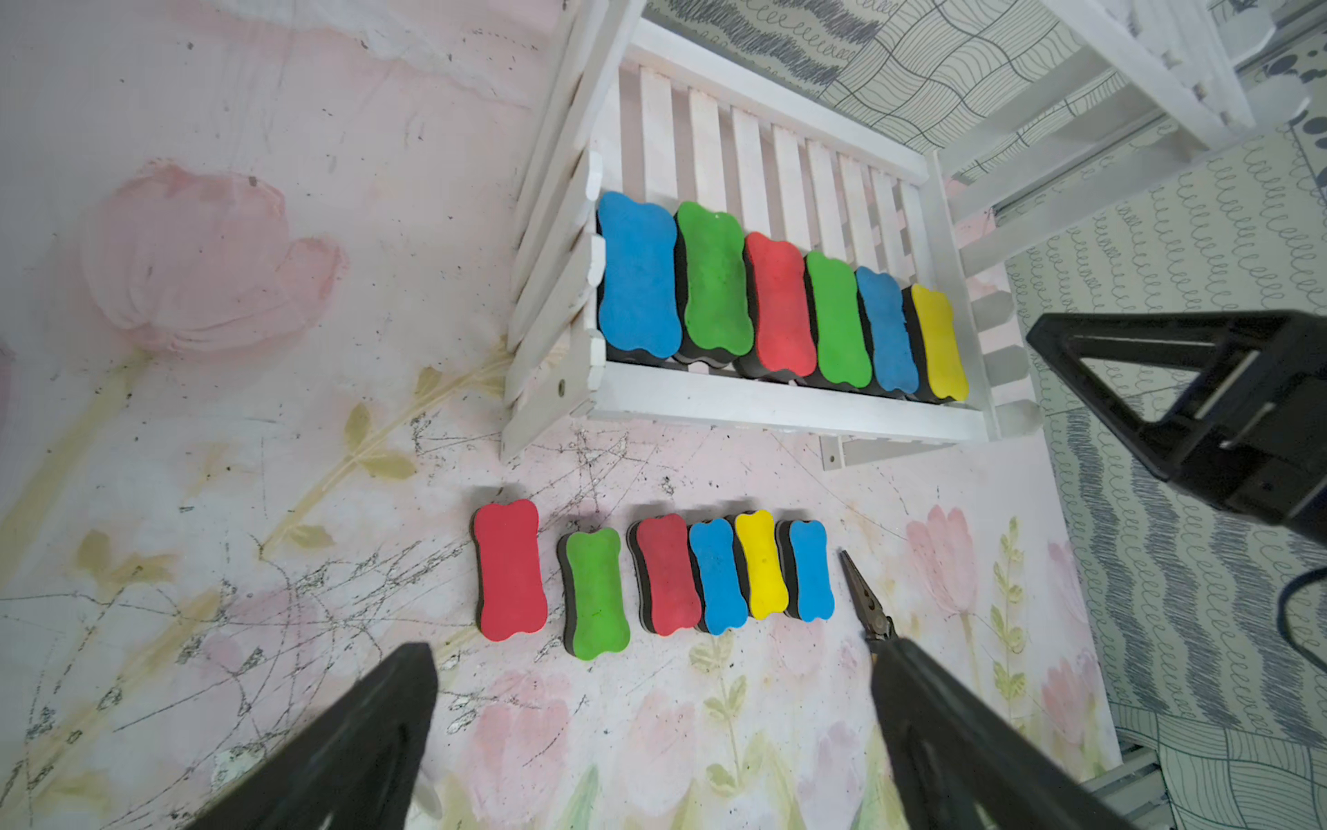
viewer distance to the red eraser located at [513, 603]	26.6 cm.
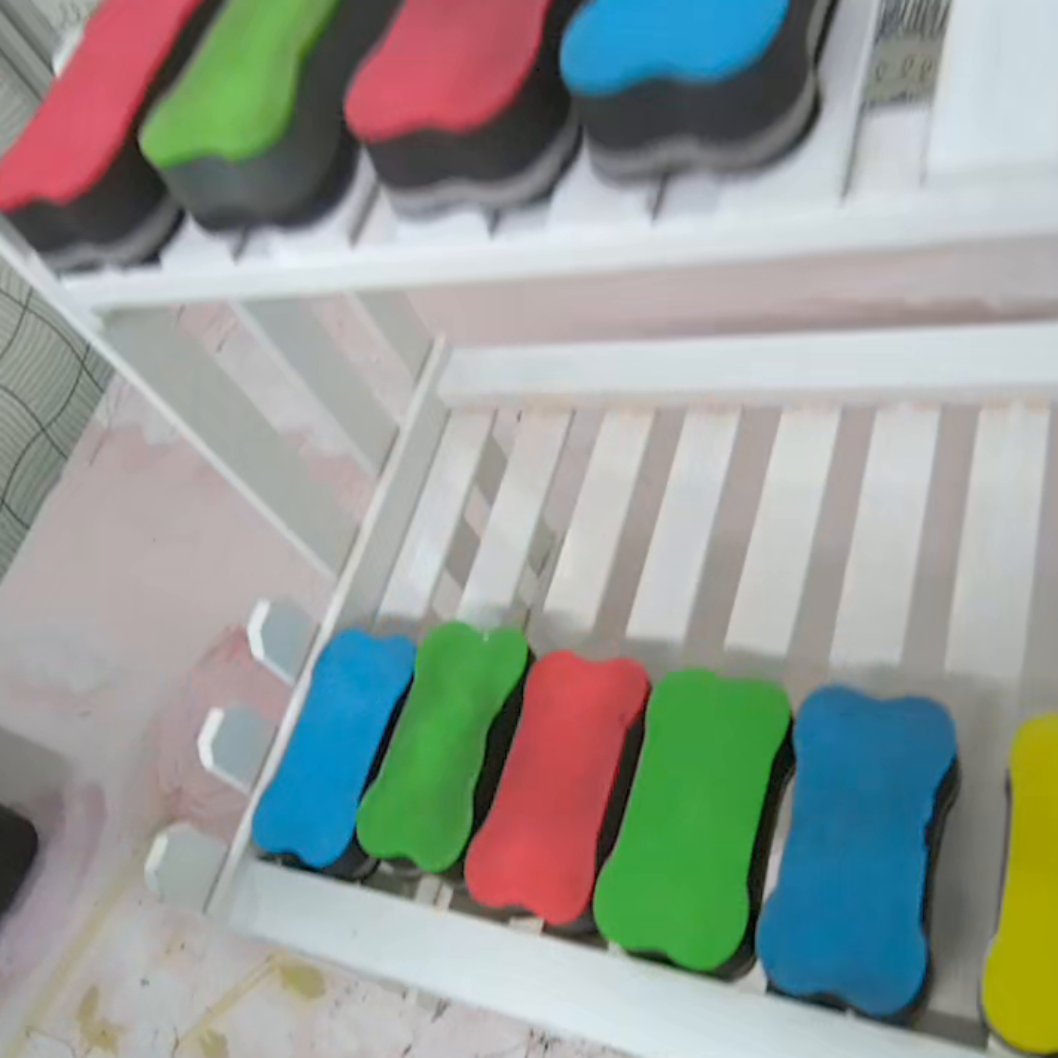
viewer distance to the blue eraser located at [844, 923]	22.5 cm.
